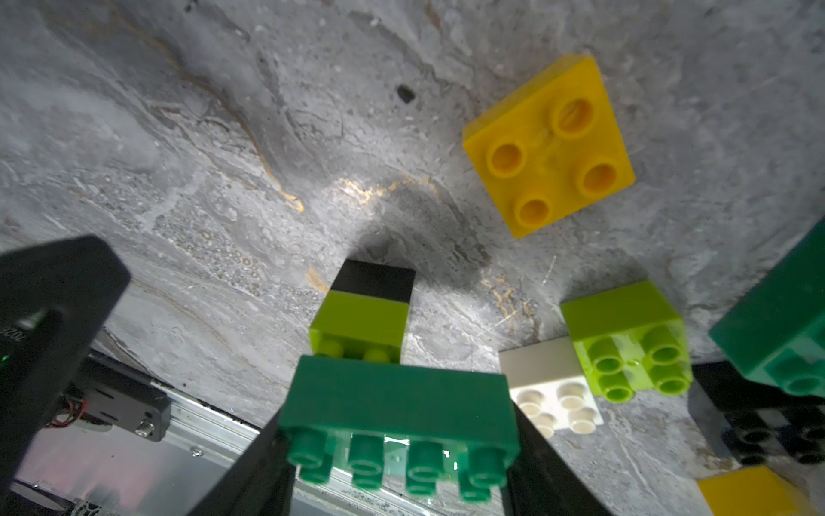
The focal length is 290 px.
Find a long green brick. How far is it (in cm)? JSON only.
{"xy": [359, 407], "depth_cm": 7.3}
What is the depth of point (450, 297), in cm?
12.0
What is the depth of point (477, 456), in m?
0.07
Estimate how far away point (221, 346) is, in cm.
16.3
